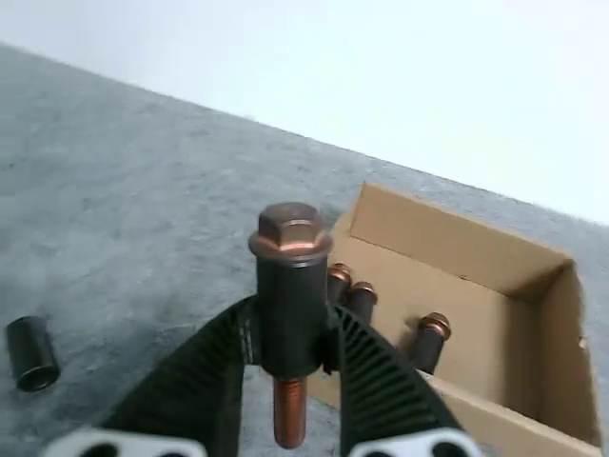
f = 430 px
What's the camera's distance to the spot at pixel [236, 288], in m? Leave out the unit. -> 0.28
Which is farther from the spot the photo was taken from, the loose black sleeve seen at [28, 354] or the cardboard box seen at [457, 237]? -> cardboard box
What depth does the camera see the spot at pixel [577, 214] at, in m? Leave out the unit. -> 0.44
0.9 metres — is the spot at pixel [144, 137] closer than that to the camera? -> yes
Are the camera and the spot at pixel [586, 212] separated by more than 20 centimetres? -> yes
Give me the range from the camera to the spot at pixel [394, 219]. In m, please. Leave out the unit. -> 0.32
